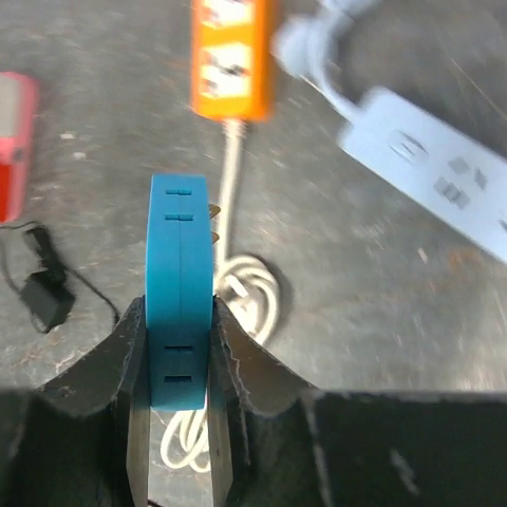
Q1. Determine the length of the pale blue power strip seen at (x=180, y=235). Measure in cm.
A1. approximately 6.8 cm

Q2. What is the distance between the camera and the pale blue power strip seen at (x=180, y=235)? Measure in cm.
A2. approximately 11.8 cm

Q3. How wide should I open the fingers to get around the pale blue power strip seen at (x=180, y=235)? Measure in cm.
A3. approximately 1.6 cm

